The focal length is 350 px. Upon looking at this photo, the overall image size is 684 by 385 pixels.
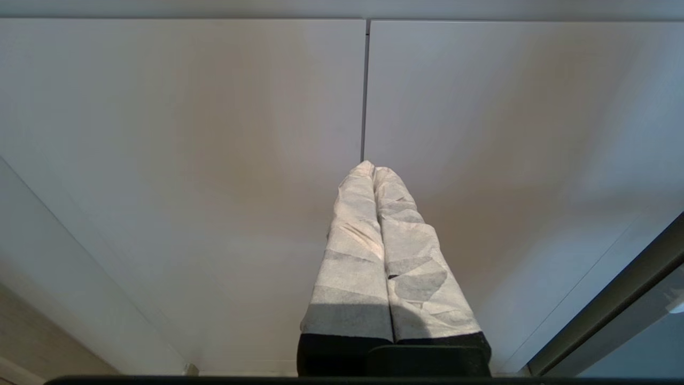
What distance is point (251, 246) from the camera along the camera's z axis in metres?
0.606
